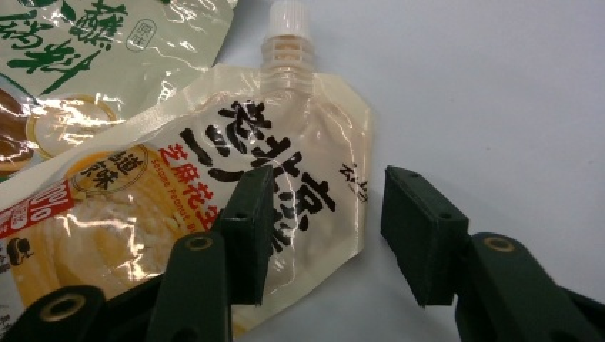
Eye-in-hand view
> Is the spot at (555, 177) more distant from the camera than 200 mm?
no
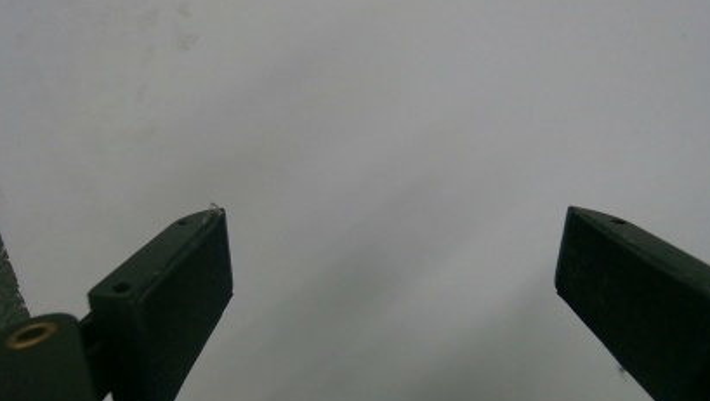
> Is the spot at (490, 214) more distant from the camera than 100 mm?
yes
